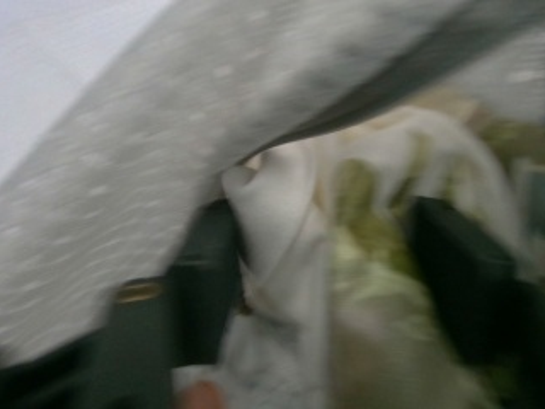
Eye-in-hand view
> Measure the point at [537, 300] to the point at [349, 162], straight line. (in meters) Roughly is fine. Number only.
0.05
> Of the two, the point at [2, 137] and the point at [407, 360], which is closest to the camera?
point at [407, 360]
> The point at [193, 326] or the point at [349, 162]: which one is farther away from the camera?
point at [349, 162]
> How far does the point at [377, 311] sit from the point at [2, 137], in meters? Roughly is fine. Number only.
0.18
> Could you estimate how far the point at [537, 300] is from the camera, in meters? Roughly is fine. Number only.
0.06
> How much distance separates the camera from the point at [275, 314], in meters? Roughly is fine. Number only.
0.08
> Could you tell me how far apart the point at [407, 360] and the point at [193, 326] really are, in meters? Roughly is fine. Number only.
0.04
